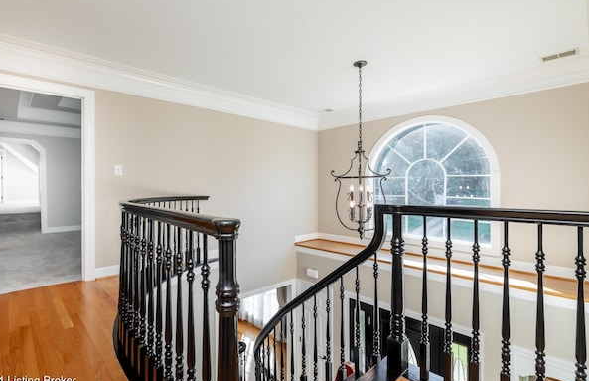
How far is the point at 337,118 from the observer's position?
19.1ft

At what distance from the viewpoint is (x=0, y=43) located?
2.80m

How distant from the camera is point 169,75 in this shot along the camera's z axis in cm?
372

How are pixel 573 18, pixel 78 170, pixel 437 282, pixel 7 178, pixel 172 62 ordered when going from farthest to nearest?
1. pixel 7 178
2. pixel 78 170
3. pixel 437 282
4. pixel 172 62
5. pixel 573 18

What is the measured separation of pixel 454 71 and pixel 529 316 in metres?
2.99

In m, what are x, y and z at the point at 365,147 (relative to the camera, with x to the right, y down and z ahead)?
(1.30, -0.79, 5.45)

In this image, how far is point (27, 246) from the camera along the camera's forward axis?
5.19 meters

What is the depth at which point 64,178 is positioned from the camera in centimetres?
704

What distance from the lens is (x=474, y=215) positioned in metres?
1.39

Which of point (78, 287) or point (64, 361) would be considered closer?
point (64, 361)

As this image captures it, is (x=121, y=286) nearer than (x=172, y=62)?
Yes

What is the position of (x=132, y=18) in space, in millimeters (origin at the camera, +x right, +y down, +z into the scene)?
(-1391, -1475, 2488)

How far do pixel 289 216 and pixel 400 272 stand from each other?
4.02 meters

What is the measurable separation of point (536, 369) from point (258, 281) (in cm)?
424

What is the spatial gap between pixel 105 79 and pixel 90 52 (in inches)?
15.9

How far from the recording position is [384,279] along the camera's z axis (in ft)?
14.8

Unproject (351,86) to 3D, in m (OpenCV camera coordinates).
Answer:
(0.81, -1.49, 4.24)

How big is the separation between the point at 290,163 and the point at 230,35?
3095 mm

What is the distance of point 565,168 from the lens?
3584mm

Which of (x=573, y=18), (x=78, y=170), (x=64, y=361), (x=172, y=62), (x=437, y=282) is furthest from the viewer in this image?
(x=78, y=170)

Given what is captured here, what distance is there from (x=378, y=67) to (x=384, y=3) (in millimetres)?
1249

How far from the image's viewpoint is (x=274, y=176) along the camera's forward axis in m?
5.40

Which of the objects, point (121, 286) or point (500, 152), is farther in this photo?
point (500, 152)
